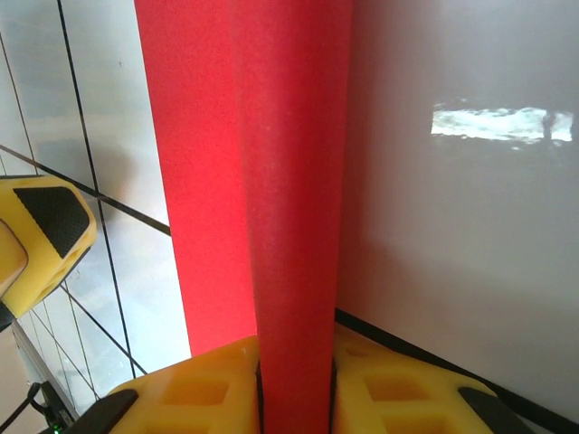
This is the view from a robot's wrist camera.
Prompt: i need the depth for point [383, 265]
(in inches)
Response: 2.9 in, roughly.

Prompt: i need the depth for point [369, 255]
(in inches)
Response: 3.0 in, roughly.

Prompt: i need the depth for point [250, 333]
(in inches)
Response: 4.5 in, roughly.

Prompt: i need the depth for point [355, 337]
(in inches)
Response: 3.3 in, roughly.

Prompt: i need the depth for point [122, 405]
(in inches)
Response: 2.3 in, roughly.

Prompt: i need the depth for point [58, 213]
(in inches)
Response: 5.0 in, roughly.

